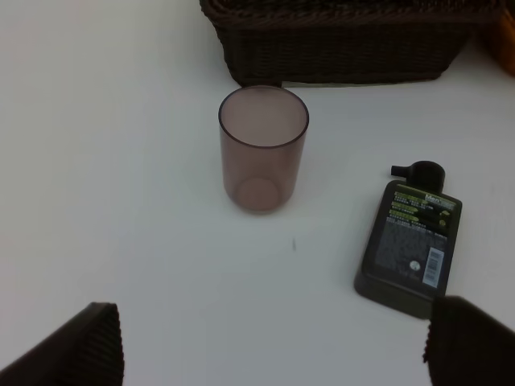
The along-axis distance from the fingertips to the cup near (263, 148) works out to 23.6 centimeters.
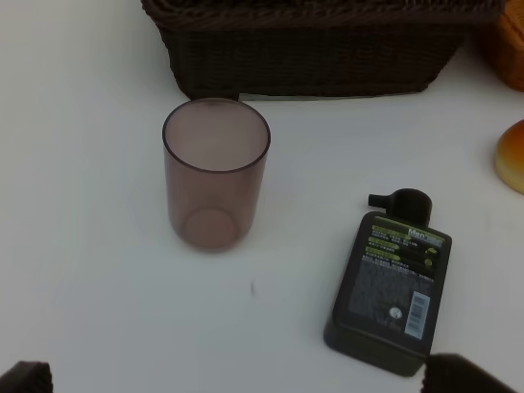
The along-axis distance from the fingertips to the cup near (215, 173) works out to 23.8 centimeters.
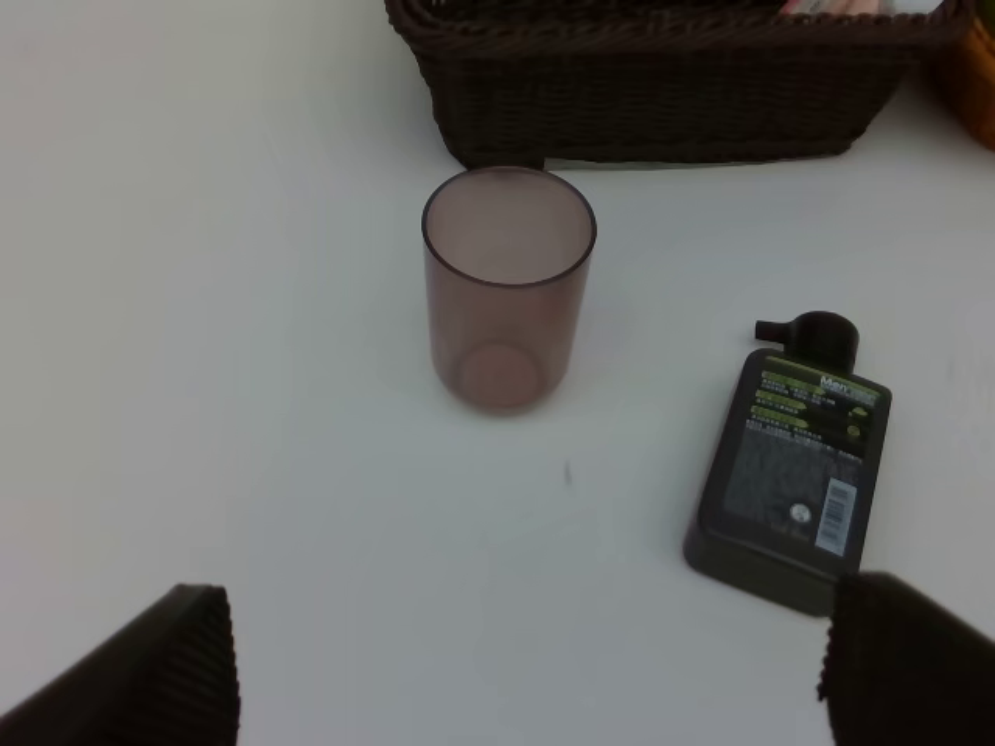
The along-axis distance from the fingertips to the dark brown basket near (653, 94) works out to 39.8 centimeters.
